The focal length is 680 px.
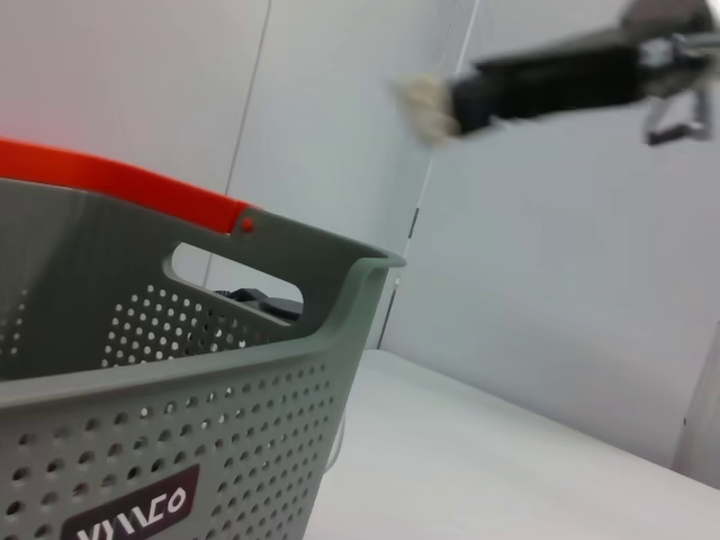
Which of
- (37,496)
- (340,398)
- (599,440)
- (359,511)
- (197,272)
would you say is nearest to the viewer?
(37,496)

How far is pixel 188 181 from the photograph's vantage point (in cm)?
57.4

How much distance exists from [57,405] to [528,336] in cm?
76.9

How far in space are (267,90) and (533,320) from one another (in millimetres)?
466

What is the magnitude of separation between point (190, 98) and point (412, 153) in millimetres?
397

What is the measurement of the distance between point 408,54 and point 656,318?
16.96 inches

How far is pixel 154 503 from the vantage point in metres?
0.236

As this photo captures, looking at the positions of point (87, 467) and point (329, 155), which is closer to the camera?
point (87, 467)

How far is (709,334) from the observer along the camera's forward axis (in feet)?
2.630

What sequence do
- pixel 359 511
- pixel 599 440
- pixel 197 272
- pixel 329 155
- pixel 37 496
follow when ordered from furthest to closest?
pixel 599 440, pixel 329 155, pixel 197 272, pixel 359 511, pixel 37 496

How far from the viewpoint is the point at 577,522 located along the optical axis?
0.582 meters

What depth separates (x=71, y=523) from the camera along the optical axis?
0.206 metres

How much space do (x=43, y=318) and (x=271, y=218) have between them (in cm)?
17.5

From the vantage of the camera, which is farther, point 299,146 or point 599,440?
point 599,440

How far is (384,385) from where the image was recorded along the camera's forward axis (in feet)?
2.669

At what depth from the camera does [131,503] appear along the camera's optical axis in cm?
22.6

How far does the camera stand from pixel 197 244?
0.452m

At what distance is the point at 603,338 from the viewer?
85.1cm

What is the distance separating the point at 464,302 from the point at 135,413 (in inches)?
29.30

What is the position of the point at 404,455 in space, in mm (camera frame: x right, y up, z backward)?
(47, -163, -621)

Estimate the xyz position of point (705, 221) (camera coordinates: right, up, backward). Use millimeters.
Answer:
(408, 62, -799)

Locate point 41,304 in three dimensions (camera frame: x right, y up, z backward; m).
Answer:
(-0.209, -0.020, -0.464)

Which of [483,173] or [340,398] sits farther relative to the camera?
[483,173]
